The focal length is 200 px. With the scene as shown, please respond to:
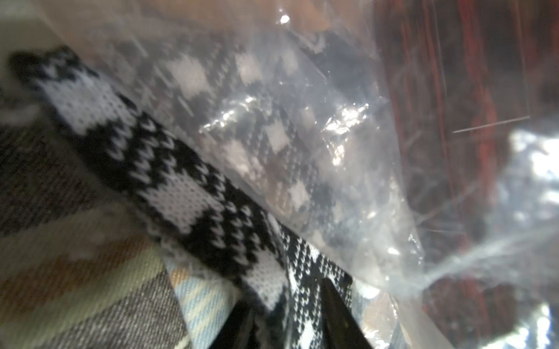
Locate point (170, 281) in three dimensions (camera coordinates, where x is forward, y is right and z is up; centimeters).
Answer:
(11.4, -6.6, -5.9)

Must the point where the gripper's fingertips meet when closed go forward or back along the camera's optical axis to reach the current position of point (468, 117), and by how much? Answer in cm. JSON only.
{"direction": "forward", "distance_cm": 33.4}

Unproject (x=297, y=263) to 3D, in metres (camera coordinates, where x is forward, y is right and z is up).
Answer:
(0.141, 0.011, -0.060)

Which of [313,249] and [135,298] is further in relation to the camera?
[313,249]

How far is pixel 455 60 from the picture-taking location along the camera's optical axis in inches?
16.60

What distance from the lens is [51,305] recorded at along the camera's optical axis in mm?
82

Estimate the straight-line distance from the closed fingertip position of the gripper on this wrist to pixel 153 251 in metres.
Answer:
0.075

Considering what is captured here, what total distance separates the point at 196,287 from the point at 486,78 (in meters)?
0.599

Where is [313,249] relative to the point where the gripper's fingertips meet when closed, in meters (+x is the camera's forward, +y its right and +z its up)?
(0.058, 0.024, -0.005)

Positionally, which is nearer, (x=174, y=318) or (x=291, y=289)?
(x=174, y=318)

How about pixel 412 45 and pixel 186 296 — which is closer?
pixel 186 296

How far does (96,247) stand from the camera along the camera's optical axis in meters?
0.094

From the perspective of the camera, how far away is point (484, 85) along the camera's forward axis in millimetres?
401

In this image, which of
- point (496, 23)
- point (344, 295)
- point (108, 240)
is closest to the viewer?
point (108, 240)

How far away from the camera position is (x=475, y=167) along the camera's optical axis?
0.445m

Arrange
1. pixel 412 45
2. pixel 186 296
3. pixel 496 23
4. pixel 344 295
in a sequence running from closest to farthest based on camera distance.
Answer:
pixel 186 296, pixel 344 295, pixel 496 23, pixel 412 45

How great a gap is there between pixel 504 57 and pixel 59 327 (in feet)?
2.152

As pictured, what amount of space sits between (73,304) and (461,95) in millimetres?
632

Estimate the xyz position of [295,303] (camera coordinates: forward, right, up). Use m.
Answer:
(0.137, 0.009, -0.085)

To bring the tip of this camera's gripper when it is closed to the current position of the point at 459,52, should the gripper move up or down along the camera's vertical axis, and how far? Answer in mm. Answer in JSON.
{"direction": "up", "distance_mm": 293}

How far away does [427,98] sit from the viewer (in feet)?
1.532

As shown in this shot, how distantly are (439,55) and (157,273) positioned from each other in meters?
0.613

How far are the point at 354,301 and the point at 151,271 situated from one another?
0.598 ft

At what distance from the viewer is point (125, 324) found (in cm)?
9.8

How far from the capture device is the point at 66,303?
0.084m

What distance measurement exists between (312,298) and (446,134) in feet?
1.680

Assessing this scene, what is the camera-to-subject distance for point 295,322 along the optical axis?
0.137 meters
